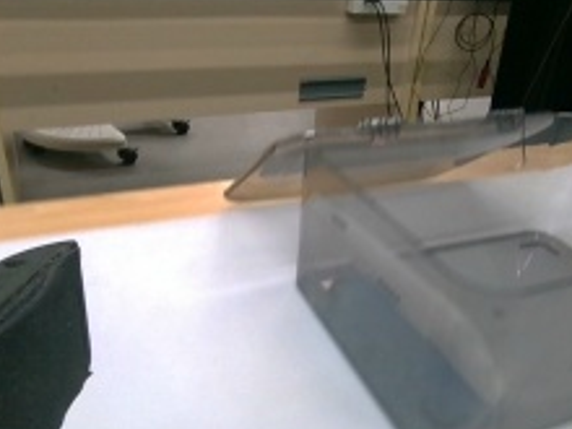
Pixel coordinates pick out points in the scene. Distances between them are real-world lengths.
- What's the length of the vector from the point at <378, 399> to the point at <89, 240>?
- 0.231 metres
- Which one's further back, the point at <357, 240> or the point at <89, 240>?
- the point at <89, 240>
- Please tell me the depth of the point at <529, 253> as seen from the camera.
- 0.422 metres
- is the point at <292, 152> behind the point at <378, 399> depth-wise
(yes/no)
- yes
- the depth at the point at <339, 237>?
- 0.294 metres
